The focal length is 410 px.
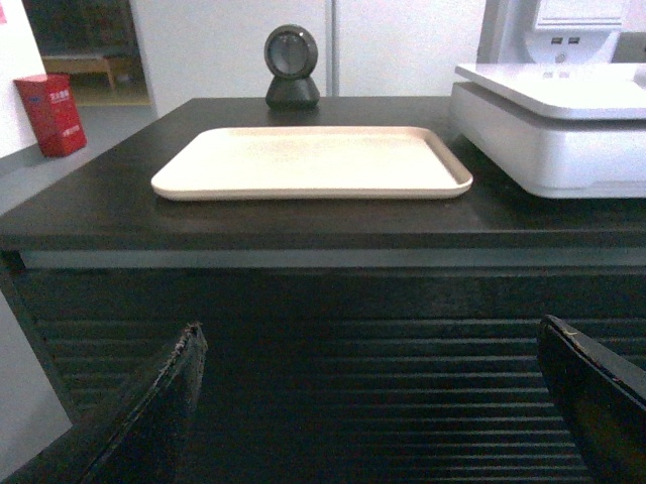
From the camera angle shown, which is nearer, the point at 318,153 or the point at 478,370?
the point at 478,370

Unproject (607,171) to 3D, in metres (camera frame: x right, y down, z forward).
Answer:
(0.222, -0.064, 0.326)

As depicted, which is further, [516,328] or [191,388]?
[516,328]

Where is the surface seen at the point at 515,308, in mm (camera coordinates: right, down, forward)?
(159, 50, 352)

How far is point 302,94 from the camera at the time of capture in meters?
0.725

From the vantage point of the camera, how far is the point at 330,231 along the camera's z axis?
0.327 m

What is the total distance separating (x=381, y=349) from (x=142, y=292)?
0.217 meters

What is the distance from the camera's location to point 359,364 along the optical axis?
1.245ft

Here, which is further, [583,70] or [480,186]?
[583,70]

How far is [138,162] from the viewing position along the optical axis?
47.6 centimetres

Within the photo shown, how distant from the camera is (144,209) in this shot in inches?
14.25

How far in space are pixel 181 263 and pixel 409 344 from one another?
0.702 ft

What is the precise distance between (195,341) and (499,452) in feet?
1.490

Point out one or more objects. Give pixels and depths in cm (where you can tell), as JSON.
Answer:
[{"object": "round black scanner", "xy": [291, 66], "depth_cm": 71.8}, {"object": "red box", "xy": [50, 113]}, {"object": "beige tray", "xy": [314, 162], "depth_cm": 46.3}]

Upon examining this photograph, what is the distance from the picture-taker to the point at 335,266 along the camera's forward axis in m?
0.343

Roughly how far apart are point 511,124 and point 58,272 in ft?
1.431

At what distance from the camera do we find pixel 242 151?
0.501 metres

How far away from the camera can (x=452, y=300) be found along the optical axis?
13.77 inches
